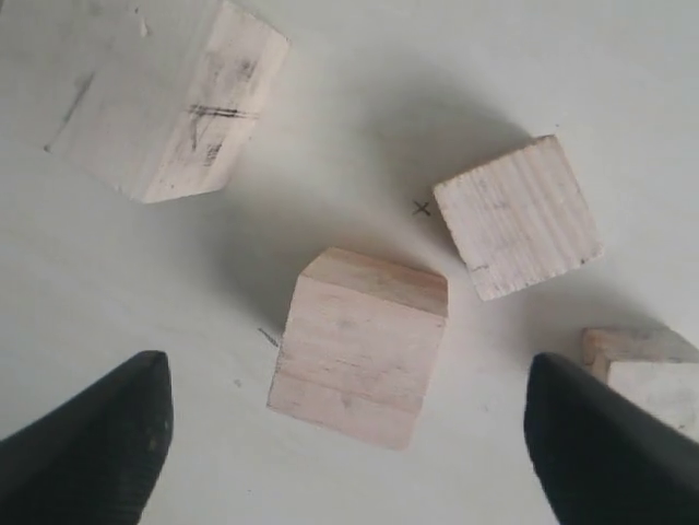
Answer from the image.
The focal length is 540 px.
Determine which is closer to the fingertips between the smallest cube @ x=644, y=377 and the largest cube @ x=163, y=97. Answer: It's the largest cube.
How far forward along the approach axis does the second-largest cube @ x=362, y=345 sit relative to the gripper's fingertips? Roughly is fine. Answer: I'd say 81 millimeters.
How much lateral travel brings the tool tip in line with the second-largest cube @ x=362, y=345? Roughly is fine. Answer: Should be 7 millimeters right.
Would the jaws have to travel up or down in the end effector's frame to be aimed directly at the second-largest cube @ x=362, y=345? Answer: Move down.
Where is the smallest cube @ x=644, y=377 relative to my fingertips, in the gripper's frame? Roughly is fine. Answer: Move the gripper 119 millimeters right, 54 millimeters down and 81 millimeters forward.
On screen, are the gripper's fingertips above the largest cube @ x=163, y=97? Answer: No.
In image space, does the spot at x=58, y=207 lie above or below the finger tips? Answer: The spot at x=58, y=207 appears above the finger tips in the image.
